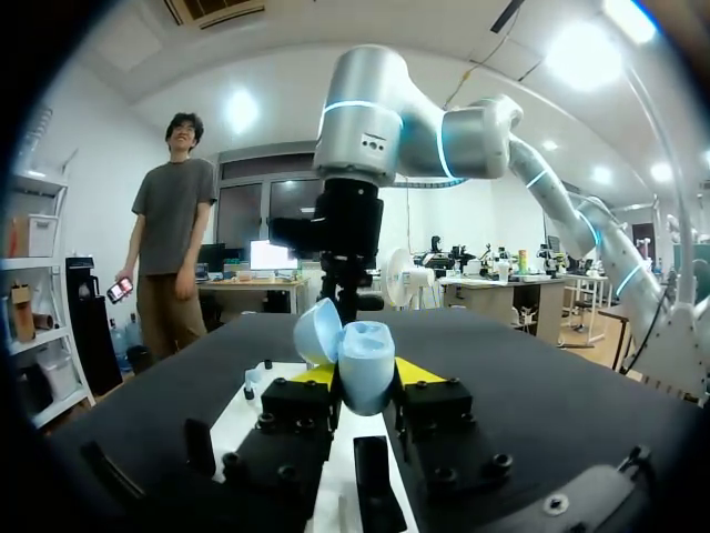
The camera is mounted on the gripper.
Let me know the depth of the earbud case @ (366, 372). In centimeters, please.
I'd estimate 8.8 cm.
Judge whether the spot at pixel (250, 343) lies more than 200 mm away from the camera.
Yes
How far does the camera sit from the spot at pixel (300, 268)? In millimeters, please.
Close to 2382 mm.
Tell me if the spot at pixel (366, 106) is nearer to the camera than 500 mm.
Yes
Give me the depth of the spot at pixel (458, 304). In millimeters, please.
It's about 1521 mm away.
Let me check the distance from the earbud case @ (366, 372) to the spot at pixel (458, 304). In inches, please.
Close to 62.4 in.
